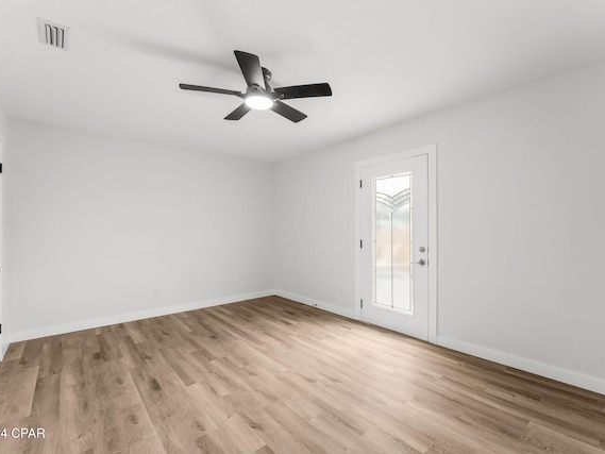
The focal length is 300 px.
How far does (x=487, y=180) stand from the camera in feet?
9.59

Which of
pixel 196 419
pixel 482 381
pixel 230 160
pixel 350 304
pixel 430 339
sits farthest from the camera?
pixel 230 160

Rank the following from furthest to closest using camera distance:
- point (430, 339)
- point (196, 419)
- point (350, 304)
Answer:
point (350, 304) → point (430, 339) → point (196, 419)

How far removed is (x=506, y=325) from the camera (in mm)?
2778

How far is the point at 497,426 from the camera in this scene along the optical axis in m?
1.92

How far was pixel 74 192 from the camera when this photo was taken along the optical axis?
3948mm

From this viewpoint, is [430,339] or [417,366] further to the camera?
[430,339]

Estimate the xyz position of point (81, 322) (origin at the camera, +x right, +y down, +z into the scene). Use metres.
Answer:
(-2.89, 1.25, 3.94)

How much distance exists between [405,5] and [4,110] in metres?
4.15

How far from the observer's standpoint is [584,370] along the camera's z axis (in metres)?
2.35

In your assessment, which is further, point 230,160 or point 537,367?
point 230,160

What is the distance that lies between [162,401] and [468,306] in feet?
9.67

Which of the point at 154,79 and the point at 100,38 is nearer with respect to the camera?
the point at 100,38

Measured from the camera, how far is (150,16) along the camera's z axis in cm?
188

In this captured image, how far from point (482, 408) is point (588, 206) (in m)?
1.80

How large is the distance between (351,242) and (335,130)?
5.27 ft

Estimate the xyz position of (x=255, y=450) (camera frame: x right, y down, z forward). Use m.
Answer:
(-0.27, 1.32, 1.76)

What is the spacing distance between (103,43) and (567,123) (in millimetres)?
3679

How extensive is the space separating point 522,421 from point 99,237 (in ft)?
16.1

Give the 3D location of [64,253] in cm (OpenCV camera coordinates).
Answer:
(-306, 34, 388)

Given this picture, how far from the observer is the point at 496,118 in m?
2.85

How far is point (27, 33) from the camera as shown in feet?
6.74

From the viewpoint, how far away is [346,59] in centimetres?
232
